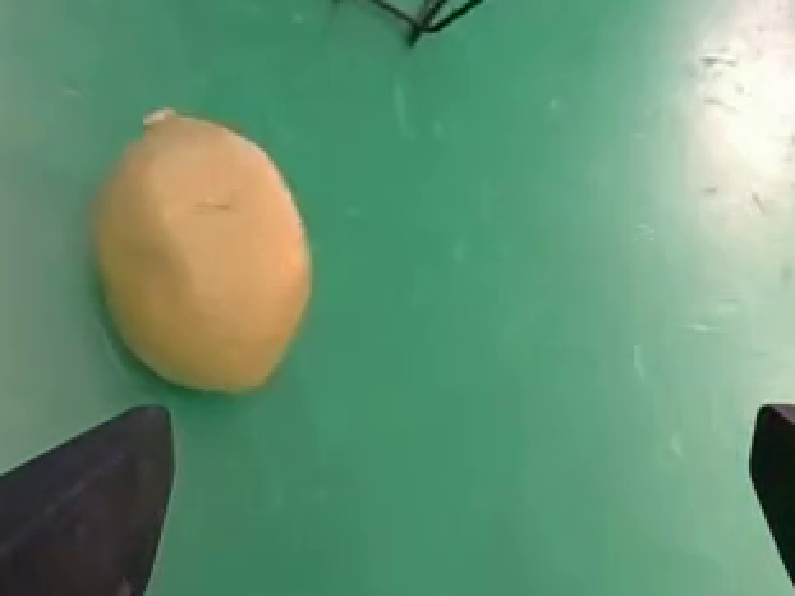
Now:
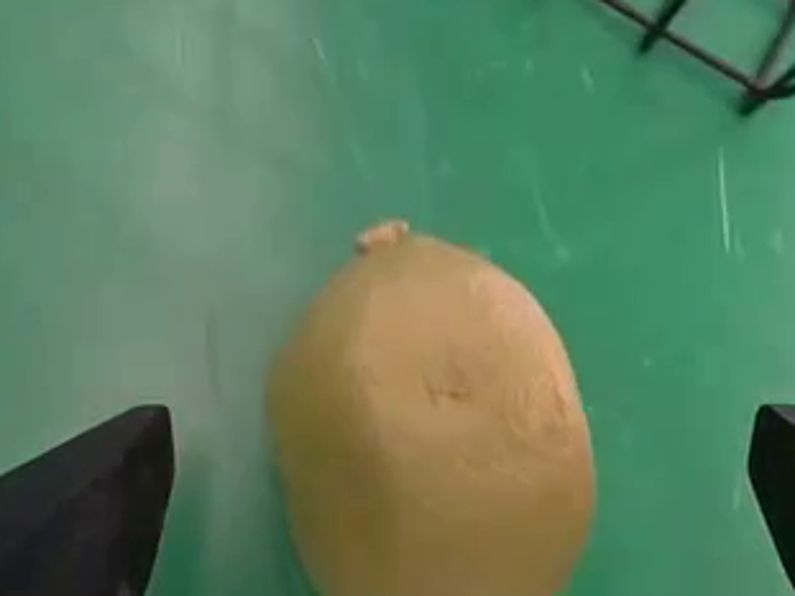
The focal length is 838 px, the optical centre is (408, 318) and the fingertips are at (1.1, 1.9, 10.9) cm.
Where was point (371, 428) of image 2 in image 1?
[164, 231]
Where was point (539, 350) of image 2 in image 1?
[269, 182]
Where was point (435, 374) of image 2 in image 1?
[203, 196]
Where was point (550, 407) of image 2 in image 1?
[278, 213]
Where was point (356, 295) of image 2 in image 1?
[146, 155]
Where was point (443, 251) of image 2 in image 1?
[201, 126]
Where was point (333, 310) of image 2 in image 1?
[132, 165]
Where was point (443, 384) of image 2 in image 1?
[208, 202]
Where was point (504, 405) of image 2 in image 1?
[248, 212]
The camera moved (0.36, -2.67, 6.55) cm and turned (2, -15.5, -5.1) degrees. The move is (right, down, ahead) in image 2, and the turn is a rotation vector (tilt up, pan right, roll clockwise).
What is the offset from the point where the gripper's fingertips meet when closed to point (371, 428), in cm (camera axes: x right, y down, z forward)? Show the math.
Same point in image 1: (164, 231)
Lens distortion: small
Without the rotation = (164, 231) rotated by (-2, 15.5, 5.1) degrees = (404, 253)
Parallax in y = 253 − 428 = -175 px
Pixels from centre = 253 − 318 = -65 px
Depth = (focal length × move down − pixels from centre × move ahead) ÷ parallax = (838 × (-2.67) − (-65) × 6.55) ÷ (-175) = (-2237.46 − (-425.75)) ÷ (-175) = -1811.71 ÷ (-175) = 10.4 cm
Right of the camera = (x − centre x) × depth ÷ focal length = (371 − 408) × 10.4 ÷ 838 = -0.5 cm
Down from the camera = (y − centre y) × depth ÷ focal length = (428 − 318) × 10.4 ÷ 838 = 1.4 cm
From the fingertips = (right, down, depth) − fingertips = (-0.5, 1.4, 10.4) − (1.1, 1.9, 10.9) = (-1.6, -0.5, -0.5) cm
If I closed now, would that point be between the fingertips? yes
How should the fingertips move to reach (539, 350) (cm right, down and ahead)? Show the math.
Same point in image 1: (269, 182)
Lens distortion: small
Without the rotation = (269, 182) rotated by (-2, 15.5, 5.1) degrees = (508, 211)
Parallax in y = 211 − 350 = -139 px
Pixels from centre = 211 − 318 = -107 px
Depth = (focal length × move down − pixels from centre × move ahead) ÷ parallax = (838 × (-2.67) − (-107) × 6.55) ÷ (-139) = (-2237.46 − (-700.85)) ÷ (-139) = -1536.61 ÷ (-139) = 11.1 cm
Right of the camera = (x − centre x) × depth ÷ focal length = (539 − 408) × 11.1 ÷ 838 = 1.7 cm
Down from the camera = (y − centre y) × depth ÷ focal length = (350 − 318) × 11.1 ÷ 838 = 0.4 cm
From the fingertips = (right, down, depth) − fingertips = (1.7, 0.4, 11.1) − (1.1, 1.9, 10.9) = (0.6, -1.5, 0.2) cm
If I closed now, would that point be between the fingertips? maybe
